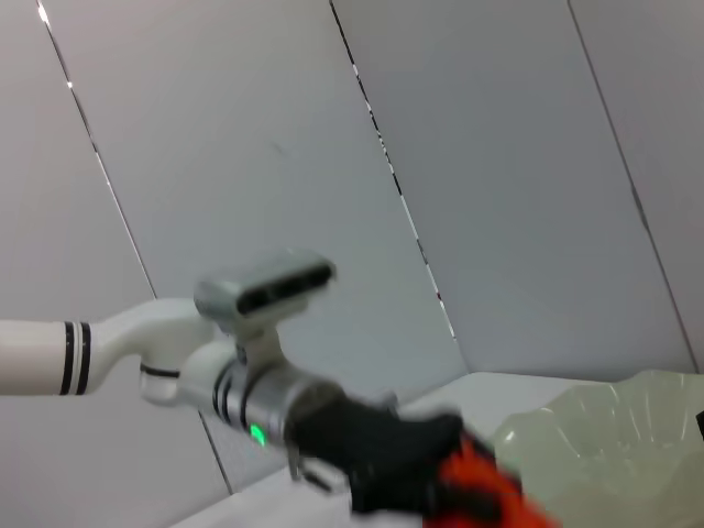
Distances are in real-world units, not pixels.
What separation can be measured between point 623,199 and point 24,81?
74.6cm

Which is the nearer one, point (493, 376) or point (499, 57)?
point (499, 57)

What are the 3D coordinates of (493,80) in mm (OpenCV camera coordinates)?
(165, -228, 825)

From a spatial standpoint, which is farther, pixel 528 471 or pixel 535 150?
pixel 535 150

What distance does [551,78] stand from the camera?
751 millimetres

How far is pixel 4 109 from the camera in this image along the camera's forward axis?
0.85m

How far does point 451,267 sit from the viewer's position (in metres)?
1.01

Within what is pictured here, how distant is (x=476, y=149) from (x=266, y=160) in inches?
11.99

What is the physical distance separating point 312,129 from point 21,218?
1.368 feet

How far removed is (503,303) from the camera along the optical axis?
94.0 centimetres

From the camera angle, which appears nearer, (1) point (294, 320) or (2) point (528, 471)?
(2) point (528, 471)

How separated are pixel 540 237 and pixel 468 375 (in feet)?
0.99

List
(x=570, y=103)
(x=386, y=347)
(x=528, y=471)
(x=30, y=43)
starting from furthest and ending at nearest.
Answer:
1. (x=386, y=347)
2. (x=30, y=43)
3. (x=570, y=103)
4. (x=528, y=471)

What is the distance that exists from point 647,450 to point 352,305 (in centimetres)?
51.1

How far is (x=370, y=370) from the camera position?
1.00 m

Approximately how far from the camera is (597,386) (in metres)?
0.63

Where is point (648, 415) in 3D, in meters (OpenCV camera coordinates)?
(0.256, 0.133, 0.595)

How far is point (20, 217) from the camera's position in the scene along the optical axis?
0.85 metres

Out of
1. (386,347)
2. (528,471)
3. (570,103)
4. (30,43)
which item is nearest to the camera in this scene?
(528,471)

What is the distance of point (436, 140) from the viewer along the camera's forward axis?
0.95 meters

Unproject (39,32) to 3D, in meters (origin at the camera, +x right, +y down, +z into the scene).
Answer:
(-0.417, -0.304, 0.876)

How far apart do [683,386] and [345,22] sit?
72.6cm

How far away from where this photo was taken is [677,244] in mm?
689
